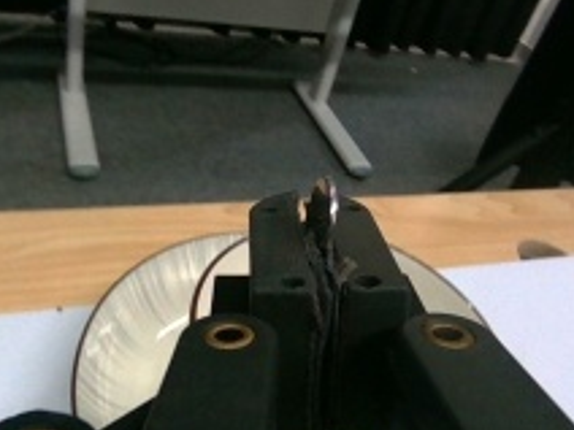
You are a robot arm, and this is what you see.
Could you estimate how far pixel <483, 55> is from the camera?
260.6cm.

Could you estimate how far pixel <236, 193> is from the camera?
143.4cm.

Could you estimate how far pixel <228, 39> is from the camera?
215.6cm.

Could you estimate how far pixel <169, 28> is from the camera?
208.6cm.

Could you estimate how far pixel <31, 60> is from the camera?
169.3cm.

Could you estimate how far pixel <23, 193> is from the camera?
124.6cm.

